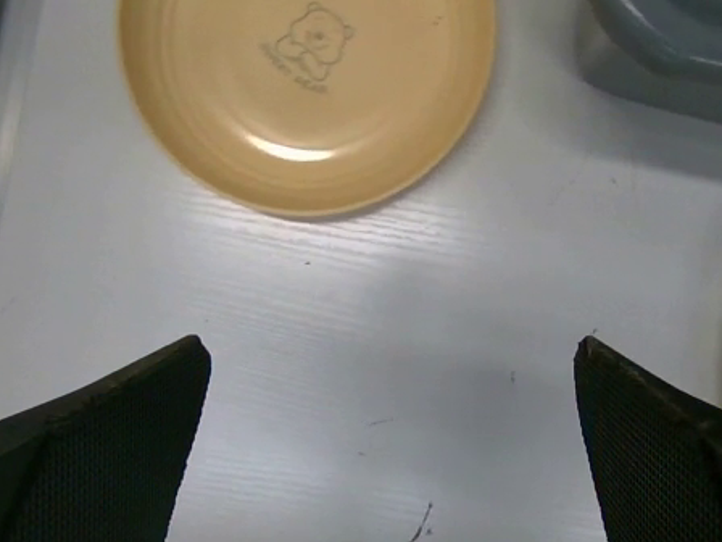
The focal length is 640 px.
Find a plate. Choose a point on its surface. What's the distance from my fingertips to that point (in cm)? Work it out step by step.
Where the fingertips would meet: pixel (386, 344), depth ≈ 14.9 cm
Plate: pixel (307, 21), depth ≈ 34.4 cm
Ahead = object depth − fingertip depth = 34.4 − 14.9 = 19.5 cm
Right of the fingertips ≈ -5.1 cm
Down from the fingertips ≈ -15.4 cm
Total distance = √(ahead² + right² + down²) = √(19.5² + (-5.1)² + (-15.4)²) = 25.4 cm
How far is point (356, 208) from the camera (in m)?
0.35
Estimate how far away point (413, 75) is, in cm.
34.4
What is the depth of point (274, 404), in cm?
35.3
